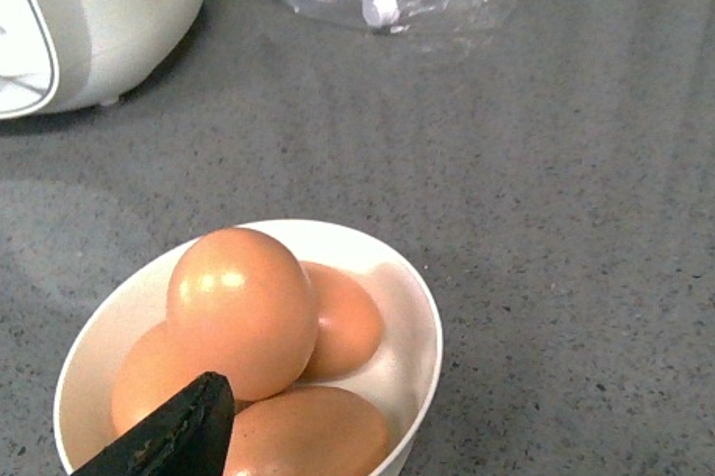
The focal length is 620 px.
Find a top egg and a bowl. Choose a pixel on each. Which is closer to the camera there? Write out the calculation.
Top egg: pixel (242, 305), depth ~ 16.6 cm
Bowl: pixel (398, 380), depth ~ 21.9 cm
Comparison: 16.6 < 21.9
Closer to the camera: top egg
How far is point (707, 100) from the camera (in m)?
0.368
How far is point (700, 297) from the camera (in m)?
0.258
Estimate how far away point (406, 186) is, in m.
0.321
